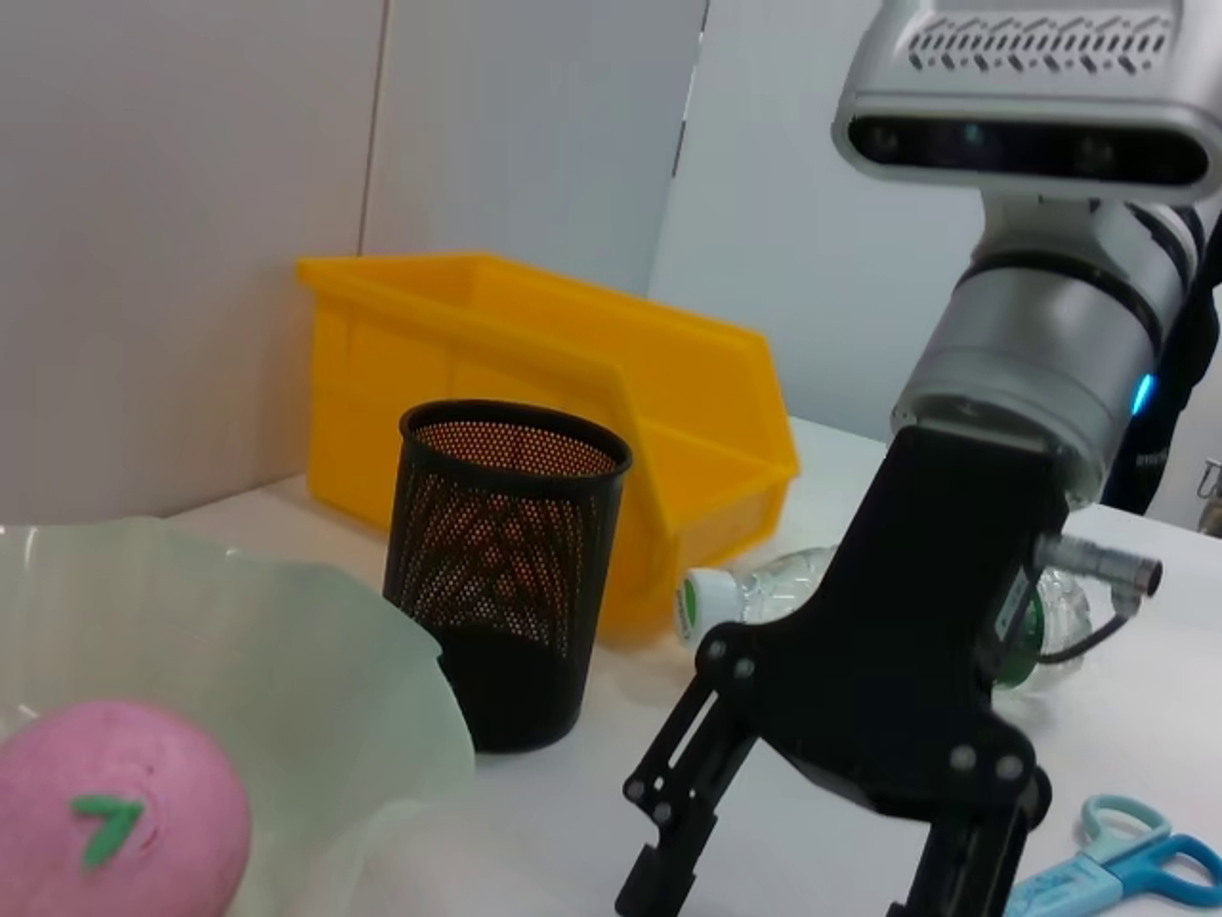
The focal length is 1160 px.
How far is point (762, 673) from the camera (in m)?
0.27
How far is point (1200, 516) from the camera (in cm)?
242.0
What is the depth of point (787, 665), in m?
0.27
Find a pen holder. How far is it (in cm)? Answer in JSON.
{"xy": [506, 491], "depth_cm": 37.0}
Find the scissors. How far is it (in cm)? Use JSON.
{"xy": [1117, 868], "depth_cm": 39.1}
